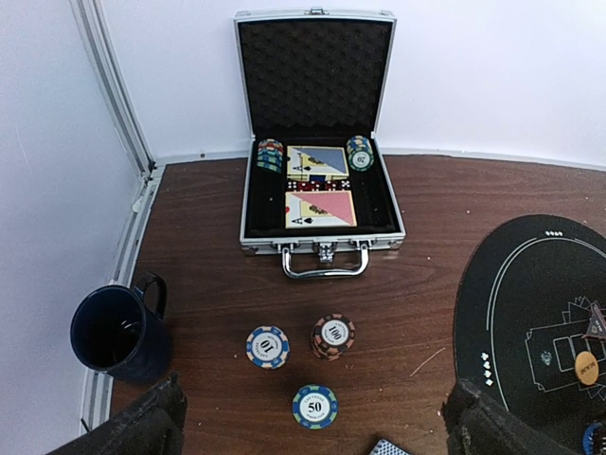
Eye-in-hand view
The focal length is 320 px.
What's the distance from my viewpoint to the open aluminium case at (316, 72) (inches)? The range from the camera to the open aluminium case at (316, 72) is 15.9 inches.
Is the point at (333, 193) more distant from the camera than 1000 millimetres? nope
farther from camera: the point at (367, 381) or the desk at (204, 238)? Of the two, the point at (367, 381) and the desk at (204, 238), the farther is the desk at (204, 238).
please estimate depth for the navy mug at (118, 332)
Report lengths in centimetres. The navy mug at (118, 332) has a depth from the camera of 31.4 centimetres.
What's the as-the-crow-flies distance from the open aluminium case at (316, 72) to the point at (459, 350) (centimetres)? Between the open aluminium case at (316, 72) and the point at (459, 350), the distance is 40.3 centimetres.
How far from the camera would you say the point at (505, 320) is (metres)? Relative to the camera, the point at (505, 320) sits at a depth of 0.348 metres.
